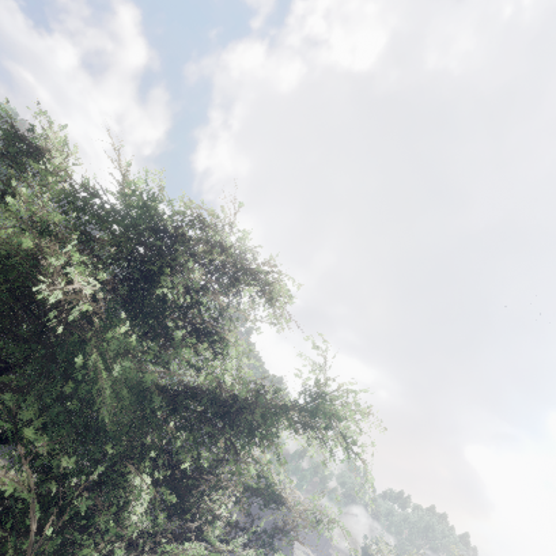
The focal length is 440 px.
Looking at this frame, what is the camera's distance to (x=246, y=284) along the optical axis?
217 inches

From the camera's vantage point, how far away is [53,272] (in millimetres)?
3093

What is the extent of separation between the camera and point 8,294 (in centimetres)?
346

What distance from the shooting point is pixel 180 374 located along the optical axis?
13.4 feet

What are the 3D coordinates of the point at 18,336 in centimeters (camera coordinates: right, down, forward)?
(-234, 55, 433)

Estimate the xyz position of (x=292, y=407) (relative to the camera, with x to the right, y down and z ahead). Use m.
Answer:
(0.19, 1.38, 4.61)

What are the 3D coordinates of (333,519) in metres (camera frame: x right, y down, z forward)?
(0.71, 2.96, 5.24)

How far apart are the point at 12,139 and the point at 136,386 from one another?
3803 millimetres

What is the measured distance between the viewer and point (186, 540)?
5.27m

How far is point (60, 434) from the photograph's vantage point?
12.5 feet

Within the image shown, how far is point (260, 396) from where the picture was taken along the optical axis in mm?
4050

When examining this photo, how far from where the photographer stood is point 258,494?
20.7ft

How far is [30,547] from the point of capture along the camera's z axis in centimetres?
245
